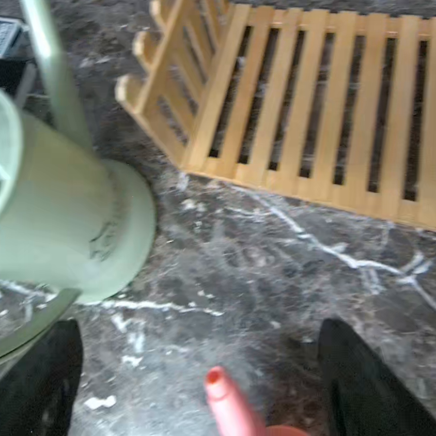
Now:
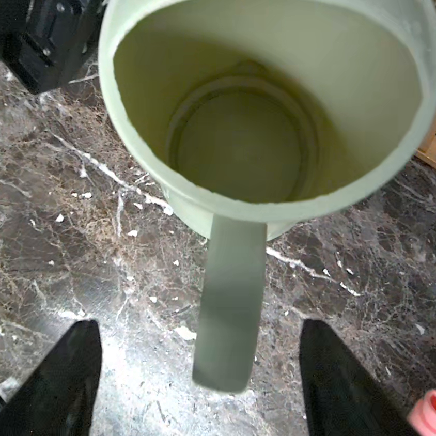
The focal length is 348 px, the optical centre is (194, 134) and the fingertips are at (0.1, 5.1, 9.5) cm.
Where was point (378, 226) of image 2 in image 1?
[224, 250]
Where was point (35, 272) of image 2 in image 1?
out of view
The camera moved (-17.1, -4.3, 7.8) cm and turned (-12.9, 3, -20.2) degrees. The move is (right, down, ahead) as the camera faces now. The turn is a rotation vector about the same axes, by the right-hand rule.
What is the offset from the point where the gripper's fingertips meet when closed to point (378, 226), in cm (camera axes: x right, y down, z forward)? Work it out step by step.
In image 1: (224, 250)
Lens distortion: small
Without the rotation = (224, 250) rotated by (12.9, -3, 20.2) degrees = (178, 169)
Parallax in x = 178 − 378 = -200 px
Pixels from centre = 178 − 194 = -16 px
Depth = (focal length × move right − pixels from centre × move ahead) / parallax = (348 × (-17.1) − (-16) × 7.8) / (-200) = (-5950.8 − (-124.8)) / (-200) = -5826 / (-200) = 29.1 cm
Right of the camera ≈ 15.4 cm
Down from the camera ≈ 7.1 cm
Offset = (right, down, depth) − fingertips = (15.4, 7.1, 29.1) − (0.1, 5.1, 9.5) = (15.3, 2.0, 19.6) cm
If I closed now, would that point be between the fingertips? no
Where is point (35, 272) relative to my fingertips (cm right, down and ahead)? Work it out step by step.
In image 1: out of view, so can't triangulate
Depth by eye ≈ 31.0 cm
Right of the camera ≈ -14.2 cm
Down from the camera ≈ 11.4 cm
Offset = (right, down, depth) − fingertips = (-14.2, 11.4, 31.0) − (0.1, 5.1, 9.5) = (-14.3, 6.3, 21.5) cm
If I closed now, would that point be between the fingertips? no
